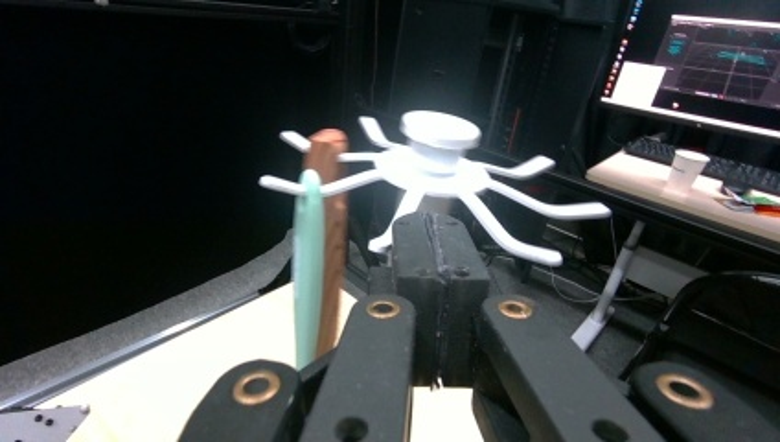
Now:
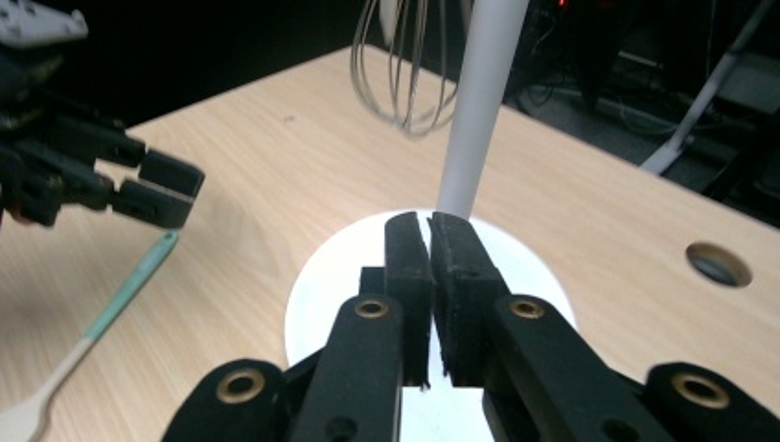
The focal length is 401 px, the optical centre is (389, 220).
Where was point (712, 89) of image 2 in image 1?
[619, 273]
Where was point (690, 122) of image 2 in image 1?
[608, 298]
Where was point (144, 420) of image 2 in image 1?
out of view
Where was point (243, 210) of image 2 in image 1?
out of view
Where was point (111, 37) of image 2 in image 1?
[88, 222]
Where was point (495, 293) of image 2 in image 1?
on the gripper
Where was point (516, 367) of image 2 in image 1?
on the gripper
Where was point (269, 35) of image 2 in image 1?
[237, 212]
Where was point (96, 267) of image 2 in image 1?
out of view
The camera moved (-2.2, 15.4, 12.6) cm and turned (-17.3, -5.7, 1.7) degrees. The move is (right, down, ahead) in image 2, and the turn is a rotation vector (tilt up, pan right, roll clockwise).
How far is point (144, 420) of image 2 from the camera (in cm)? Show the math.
Same point in image 1: out of view, so can't triangulate
Estimated depth ≈ 24.7 cm
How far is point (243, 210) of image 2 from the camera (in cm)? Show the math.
Same point in image 1: out of view, so can't triangulate
Estimated depth ≈ 37.6 cm
